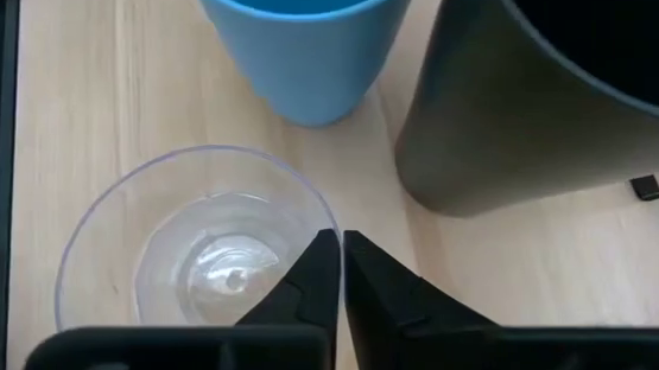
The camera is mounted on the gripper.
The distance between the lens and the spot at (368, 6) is 0.102m.
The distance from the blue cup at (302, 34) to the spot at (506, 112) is 0.058m.
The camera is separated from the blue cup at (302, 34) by 0.106m.
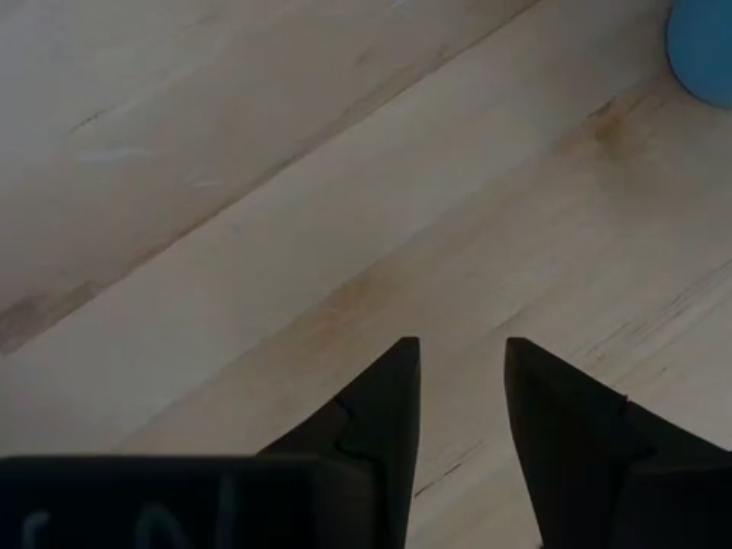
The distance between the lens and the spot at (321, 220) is 0.184m.
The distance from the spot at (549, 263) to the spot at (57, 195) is 0.179m.
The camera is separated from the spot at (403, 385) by 0.080m.
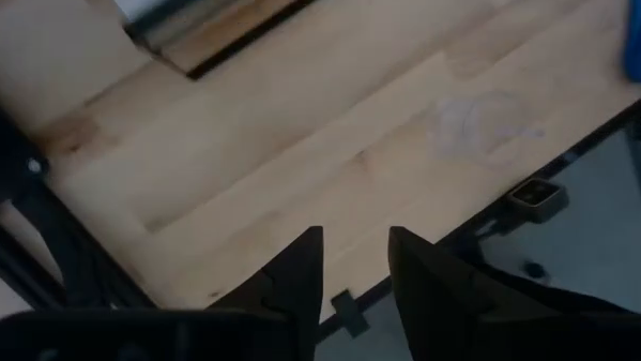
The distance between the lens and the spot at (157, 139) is 0.338m.
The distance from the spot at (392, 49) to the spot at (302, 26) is 0.098m.
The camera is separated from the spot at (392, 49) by 0.367m.
